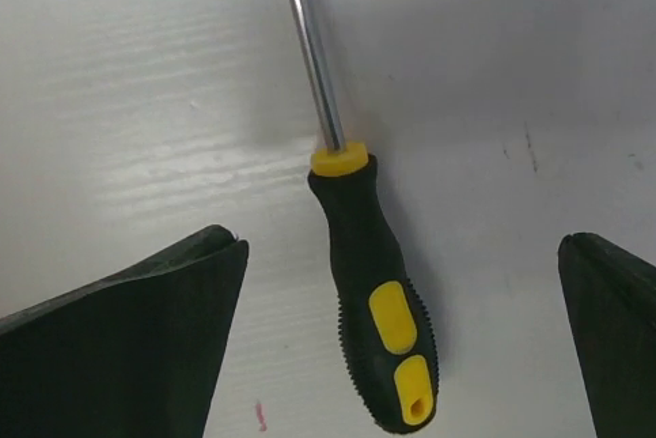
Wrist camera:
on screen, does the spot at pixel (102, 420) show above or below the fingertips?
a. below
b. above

a

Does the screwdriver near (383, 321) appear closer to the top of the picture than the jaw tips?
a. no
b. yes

a

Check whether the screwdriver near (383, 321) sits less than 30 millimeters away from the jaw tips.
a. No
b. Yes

a

